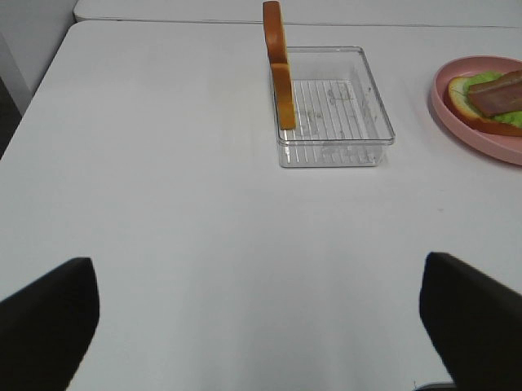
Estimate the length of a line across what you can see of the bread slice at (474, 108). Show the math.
Real span ≈ 9.7 cm
Opposite edges: (449, 84), (502, 135)
Span in pixels = √((502 − 449)² + (135 − 84)²) = 74 px
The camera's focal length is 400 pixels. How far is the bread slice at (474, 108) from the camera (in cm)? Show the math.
Distance = focal length × real span / span in pixels = 400 × 9.7 / 74 = 52.4 cm
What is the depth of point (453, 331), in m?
0.105
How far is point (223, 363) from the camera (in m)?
0.336
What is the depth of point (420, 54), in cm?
65.2
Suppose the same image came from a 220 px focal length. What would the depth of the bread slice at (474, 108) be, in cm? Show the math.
Distance = focal length × real span / span in pixels = 220 × 9.7 / 74 = 28.8 cm
